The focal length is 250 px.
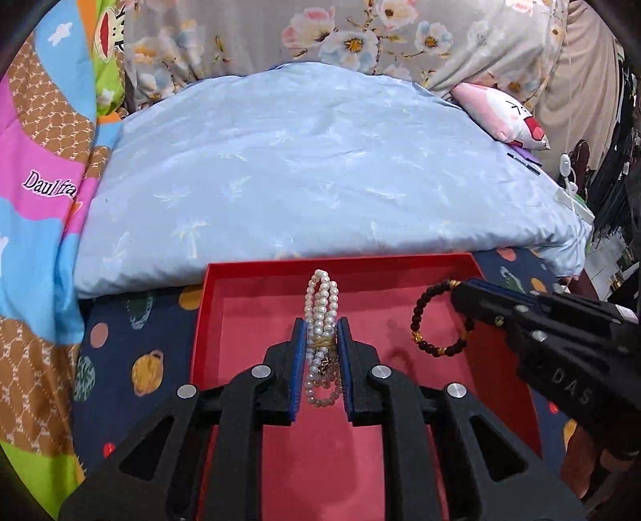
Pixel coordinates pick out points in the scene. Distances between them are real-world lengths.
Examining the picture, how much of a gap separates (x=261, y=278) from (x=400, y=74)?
1001mm

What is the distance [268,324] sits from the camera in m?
0.201

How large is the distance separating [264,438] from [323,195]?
239 millimetres

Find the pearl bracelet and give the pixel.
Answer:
(321, 303)

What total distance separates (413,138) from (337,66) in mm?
552

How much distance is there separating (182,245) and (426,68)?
1062mm

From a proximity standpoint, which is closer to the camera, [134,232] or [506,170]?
[134,232]

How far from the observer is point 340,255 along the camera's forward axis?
219mm

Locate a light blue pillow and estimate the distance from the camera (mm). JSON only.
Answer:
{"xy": [313, 168], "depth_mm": 300}

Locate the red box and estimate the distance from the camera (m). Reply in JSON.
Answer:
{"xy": [401, 267], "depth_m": 0.210}

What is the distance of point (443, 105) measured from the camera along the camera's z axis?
0.748 metres

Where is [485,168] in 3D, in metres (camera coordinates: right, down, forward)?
(0.346, -0.192, 0.406)

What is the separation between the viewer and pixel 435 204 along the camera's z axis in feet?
0.916

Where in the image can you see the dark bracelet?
(424, 320)

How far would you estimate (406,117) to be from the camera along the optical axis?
0.542 m

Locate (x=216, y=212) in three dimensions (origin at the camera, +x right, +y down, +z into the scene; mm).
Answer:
(-106, -49, 233)

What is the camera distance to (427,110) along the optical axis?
658 millimetres

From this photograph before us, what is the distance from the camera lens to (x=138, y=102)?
55.2 centimetres

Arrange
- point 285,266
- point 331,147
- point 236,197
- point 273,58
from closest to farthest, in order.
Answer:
point 285,266 → point 236,197 → point 331,147 → point 273,58

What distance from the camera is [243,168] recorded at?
289mm

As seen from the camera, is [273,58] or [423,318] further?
[273,58]
